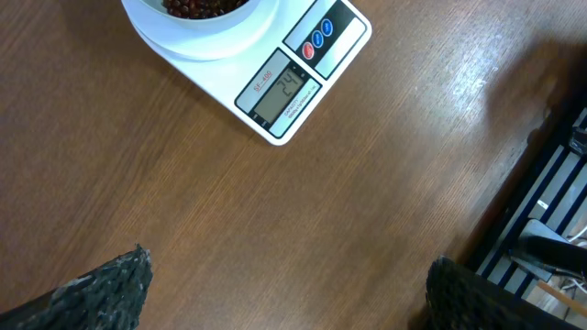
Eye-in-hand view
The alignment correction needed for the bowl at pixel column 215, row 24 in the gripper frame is 6 cm to the left and 7 cm up.
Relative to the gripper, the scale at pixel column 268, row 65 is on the left.
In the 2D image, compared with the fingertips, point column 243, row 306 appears lower.
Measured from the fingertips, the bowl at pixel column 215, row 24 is 21 cm away.
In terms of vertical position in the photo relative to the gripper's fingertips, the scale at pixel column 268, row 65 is further up.
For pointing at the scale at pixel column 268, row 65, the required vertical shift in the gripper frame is up.
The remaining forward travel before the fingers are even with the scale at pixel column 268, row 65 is 22 cm.
